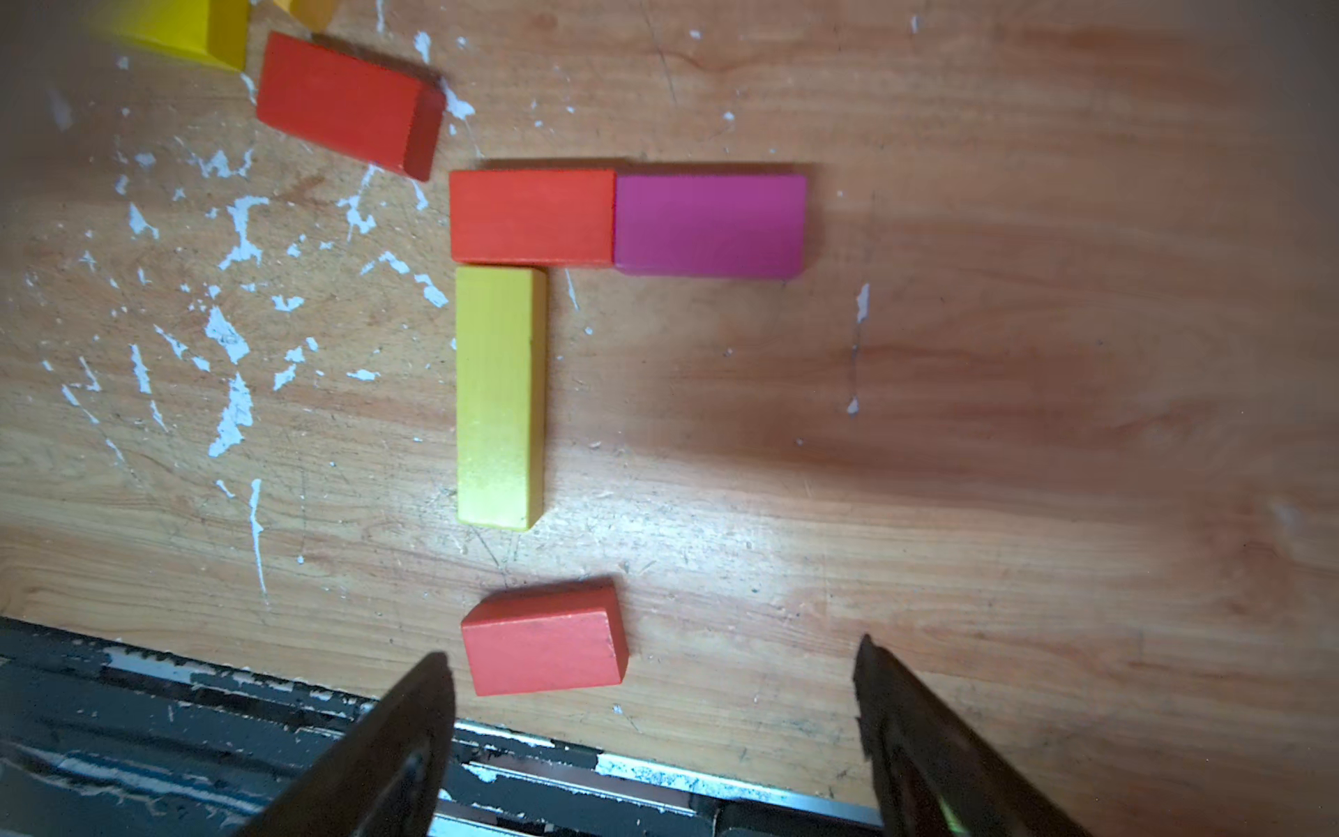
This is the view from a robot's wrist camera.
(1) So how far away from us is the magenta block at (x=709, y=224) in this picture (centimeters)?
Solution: About 15.0 cm from the camera.
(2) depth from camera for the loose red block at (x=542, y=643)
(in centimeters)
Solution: Roughly 17.9 cm.
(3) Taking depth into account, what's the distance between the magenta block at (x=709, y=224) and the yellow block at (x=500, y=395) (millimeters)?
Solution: Looks like 91 mm.
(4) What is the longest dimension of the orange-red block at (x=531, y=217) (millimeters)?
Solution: It comes to about 58 mm.
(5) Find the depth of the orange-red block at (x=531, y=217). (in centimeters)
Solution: Maybe 15.8 cm.
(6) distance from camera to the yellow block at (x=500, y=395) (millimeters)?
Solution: Roughly 169 mm.
